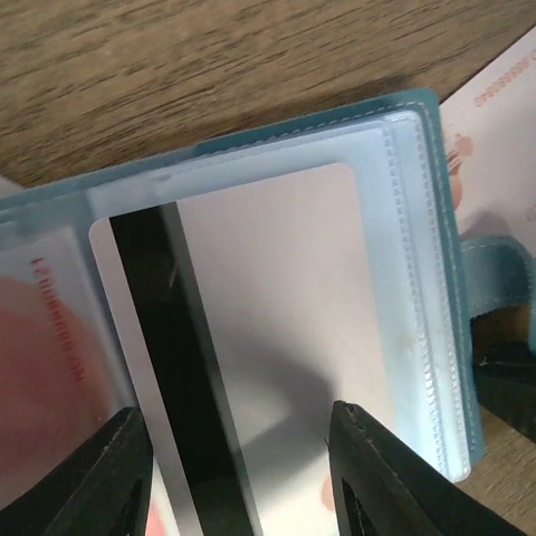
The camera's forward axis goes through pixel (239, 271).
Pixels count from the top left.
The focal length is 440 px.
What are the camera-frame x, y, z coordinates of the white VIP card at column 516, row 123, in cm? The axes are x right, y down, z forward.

(7.5, -4.0, 11.7)

